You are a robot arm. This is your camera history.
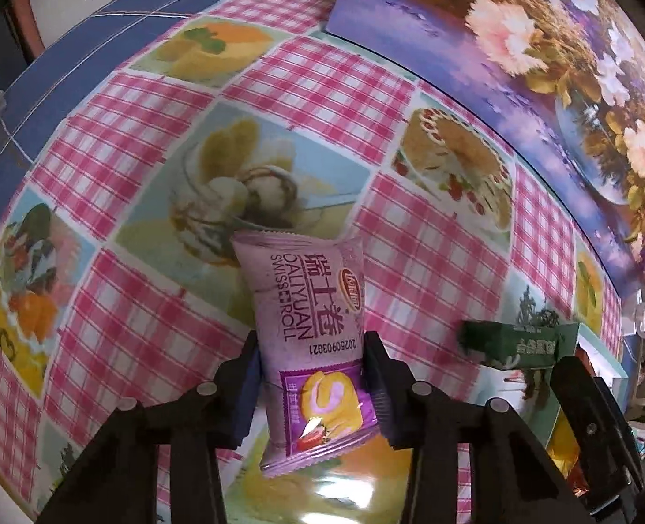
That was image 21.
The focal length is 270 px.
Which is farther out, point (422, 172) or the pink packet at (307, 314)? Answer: Point (422, 172)
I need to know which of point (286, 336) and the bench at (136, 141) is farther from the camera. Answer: The bench at (136, 141)
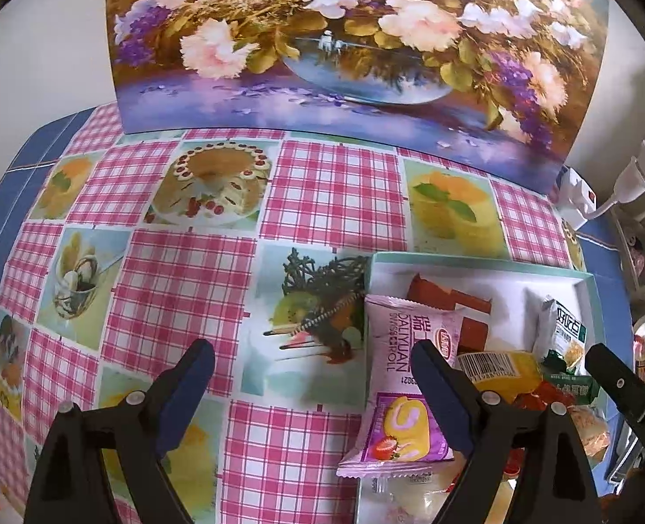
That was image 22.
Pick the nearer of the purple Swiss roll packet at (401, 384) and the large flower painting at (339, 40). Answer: The purple Swiss roll packet
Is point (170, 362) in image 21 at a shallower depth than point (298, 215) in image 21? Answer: Yes
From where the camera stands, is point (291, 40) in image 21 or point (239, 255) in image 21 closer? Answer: Point (239, 255) in image 21
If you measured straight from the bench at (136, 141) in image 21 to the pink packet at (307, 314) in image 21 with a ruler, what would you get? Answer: Approximately 6.3 inches
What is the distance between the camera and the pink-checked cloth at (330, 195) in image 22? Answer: Approximately 9.4 inches
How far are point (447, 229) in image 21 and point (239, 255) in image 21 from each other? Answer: Approximately 5.2 inches
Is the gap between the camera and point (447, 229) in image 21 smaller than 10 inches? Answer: Yes
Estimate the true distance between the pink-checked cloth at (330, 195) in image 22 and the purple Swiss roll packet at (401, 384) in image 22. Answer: Approximately 6.7 inches
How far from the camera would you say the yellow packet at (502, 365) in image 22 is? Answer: Approximately 5.6 inches
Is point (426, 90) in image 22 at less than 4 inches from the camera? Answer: No
